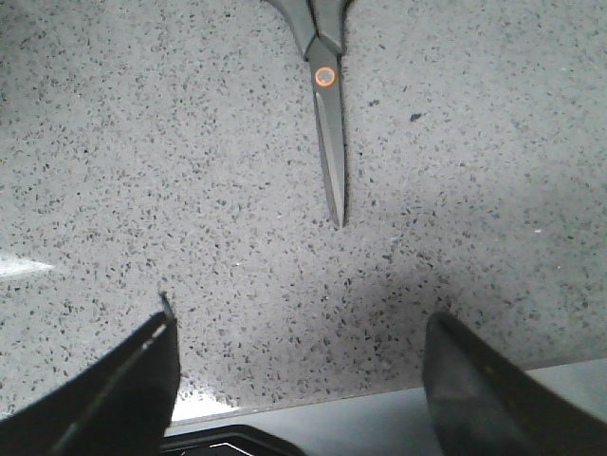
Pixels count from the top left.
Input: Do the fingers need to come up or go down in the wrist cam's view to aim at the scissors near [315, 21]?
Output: Up in the wrist-cam view.
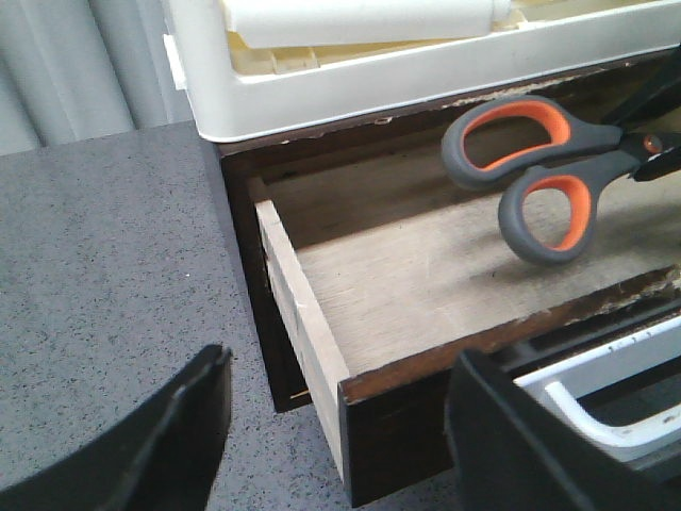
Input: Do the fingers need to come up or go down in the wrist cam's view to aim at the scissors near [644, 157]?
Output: Up in the wrist-cam view.
